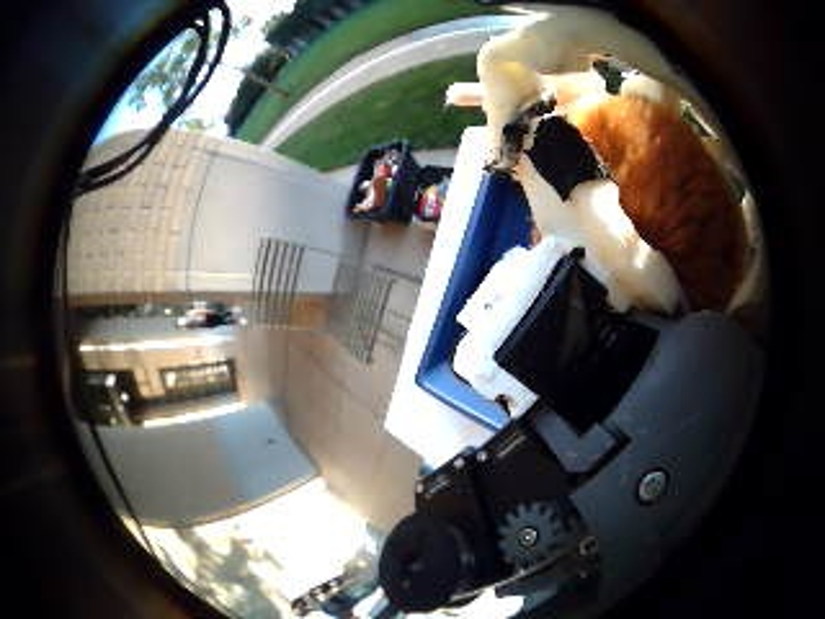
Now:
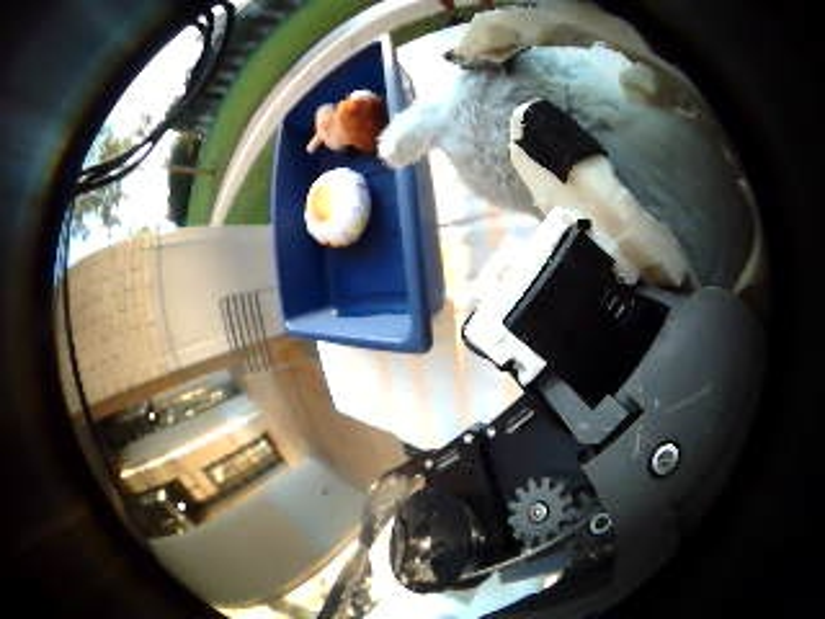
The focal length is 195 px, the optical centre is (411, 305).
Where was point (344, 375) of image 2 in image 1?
[418, 410]
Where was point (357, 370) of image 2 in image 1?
[438, 414]
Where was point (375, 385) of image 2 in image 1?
[450, 432]
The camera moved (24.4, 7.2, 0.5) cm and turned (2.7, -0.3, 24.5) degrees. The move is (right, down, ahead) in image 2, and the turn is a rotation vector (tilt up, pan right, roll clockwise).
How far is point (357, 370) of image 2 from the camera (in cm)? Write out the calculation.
Match in image 1: (438, 414)
Lens distortion: too large to triangulate
Depth ~ 34.1 cm
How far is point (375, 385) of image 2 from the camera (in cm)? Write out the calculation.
Match in image 1: (450, 432)
Lens distortion: too large to triangulate
Depth ~ 32.6 cm
